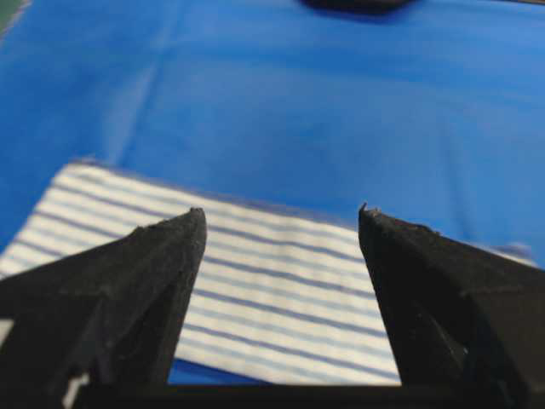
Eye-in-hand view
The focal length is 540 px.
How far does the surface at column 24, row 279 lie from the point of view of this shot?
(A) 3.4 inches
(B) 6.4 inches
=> (A) 3.4 inches
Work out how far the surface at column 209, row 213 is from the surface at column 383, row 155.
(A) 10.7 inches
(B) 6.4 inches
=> (B) 6.4 inches
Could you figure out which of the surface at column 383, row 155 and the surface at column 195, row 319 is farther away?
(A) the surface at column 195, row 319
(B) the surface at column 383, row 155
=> (B) the surface at column 383, row 155
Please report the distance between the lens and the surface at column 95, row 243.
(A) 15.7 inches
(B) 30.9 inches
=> (A) 15.7 inches
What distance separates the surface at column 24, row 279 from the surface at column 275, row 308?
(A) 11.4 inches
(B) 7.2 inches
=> (A) 11.4 inches
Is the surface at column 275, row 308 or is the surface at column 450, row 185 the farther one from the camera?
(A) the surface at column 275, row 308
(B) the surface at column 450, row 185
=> (B) the surface at column 450, row 185
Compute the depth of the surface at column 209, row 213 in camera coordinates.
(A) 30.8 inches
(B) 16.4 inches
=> (B) 16.4 inches
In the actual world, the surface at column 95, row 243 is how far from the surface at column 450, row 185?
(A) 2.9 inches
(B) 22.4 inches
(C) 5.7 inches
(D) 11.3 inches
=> (D) 11.3 inches
